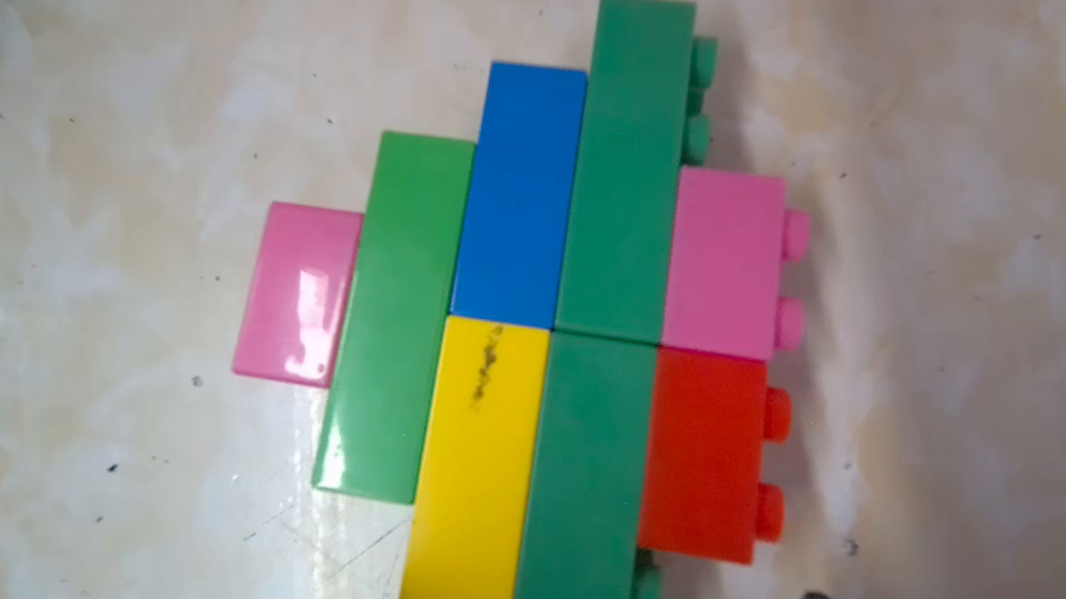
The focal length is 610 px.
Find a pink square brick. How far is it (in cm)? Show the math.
Position in the image: (299, 294)
Opposite edges: (252, 284), (346, 304)
Apparent size = √((346 − 252)² + (304 − 284)²) = 96 px
Physical size ≈ 1.8 cm
Depth = focal length × physical size / apparent size = 610 × 1.8 / 96 = 11.4 cm
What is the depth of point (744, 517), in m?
0.100
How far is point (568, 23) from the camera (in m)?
0.153
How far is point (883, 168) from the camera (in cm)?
14.1
